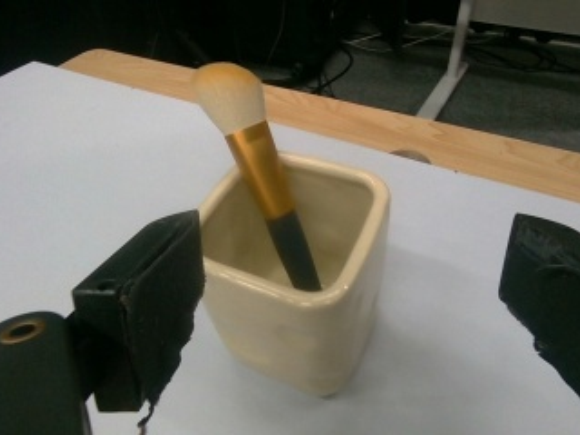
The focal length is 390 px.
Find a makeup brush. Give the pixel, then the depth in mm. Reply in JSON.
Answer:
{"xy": [260, 171], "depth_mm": 189}

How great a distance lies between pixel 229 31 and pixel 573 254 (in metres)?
1.769

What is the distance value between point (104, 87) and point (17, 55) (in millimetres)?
804

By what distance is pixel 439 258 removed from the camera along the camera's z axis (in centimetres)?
28.3

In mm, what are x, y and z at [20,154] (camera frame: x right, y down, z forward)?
(-279, -65, 422)

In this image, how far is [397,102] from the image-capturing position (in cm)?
156.2

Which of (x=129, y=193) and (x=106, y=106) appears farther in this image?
(x=106, y=106)

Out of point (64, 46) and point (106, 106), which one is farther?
point (64, 46)

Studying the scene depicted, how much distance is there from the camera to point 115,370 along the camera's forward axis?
0.226ft

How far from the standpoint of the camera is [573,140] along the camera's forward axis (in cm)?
128.6

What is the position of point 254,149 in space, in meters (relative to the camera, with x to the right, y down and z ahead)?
(-0.016, -0.032, 0.186)

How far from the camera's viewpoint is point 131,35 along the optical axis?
1.417 metres

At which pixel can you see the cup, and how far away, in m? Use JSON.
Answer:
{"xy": [296, 299], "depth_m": 0.148}

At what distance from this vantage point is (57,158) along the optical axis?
41.1 cm

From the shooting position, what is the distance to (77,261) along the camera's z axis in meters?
0.315

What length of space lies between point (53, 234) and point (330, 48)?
1.738 meters

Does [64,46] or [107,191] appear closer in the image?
[107,191]

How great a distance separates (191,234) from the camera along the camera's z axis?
0.087 m

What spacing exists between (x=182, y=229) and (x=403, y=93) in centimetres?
167.2
